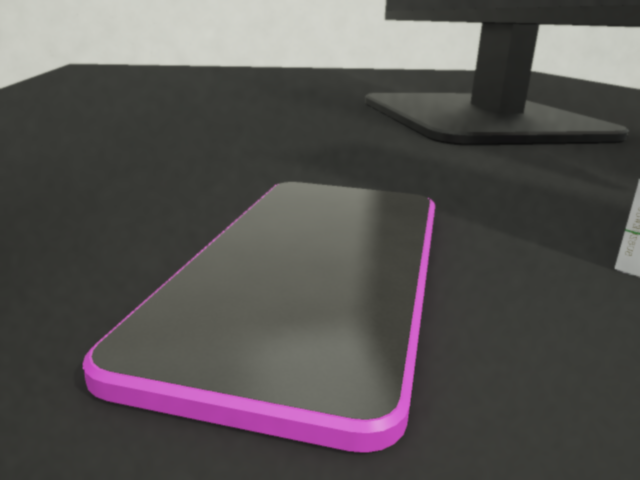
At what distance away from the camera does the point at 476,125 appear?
0.409 meters

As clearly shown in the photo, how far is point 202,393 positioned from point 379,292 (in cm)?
6.3

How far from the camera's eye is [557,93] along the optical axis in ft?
2.330

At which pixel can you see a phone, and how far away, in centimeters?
(285,321), 13.9 centimeters

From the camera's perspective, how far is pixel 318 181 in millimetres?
289

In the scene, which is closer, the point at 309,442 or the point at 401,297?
the point at 309,442

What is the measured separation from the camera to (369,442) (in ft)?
0.347

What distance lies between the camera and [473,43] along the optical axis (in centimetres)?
257.8

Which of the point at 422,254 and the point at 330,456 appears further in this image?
the point at 422,254

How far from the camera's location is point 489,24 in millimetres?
476

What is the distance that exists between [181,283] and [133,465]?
2.44 inches

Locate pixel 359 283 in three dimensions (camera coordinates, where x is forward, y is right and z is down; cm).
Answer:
(16.0, 1.2, 1.3)

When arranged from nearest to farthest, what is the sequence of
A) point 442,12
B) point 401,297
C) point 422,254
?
point 401,297
point 422,254
point 442,12

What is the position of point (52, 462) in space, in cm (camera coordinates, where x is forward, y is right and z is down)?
(10.4, -5.3, 4.4)

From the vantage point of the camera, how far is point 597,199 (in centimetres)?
27.5

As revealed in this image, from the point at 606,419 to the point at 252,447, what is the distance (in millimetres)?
81

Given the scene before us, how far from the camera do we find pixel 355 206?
0.744ft

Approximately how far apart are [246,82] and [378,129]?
34.0 cm
